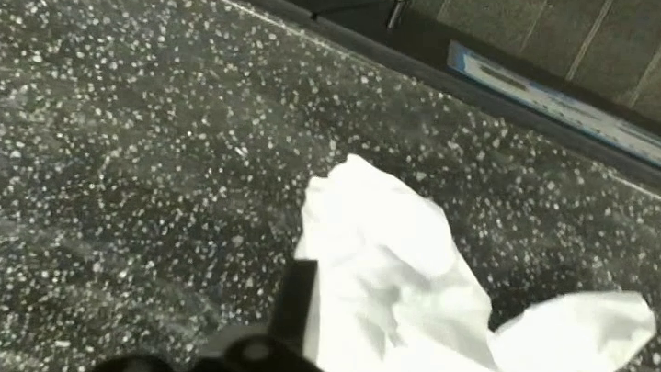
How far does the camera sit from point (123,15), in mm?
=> Looks like 269 mm.
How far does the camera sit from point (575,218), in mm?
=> Looks like 259 mm.
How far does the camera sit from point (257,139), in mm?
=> Looks like 273 mm.
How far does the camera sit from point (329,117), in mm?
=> Looks like 266 mm.
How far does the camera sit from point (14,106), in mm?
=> Looks like 288 mm.
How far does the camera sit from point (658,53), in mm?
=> Looks like 1027 mm.
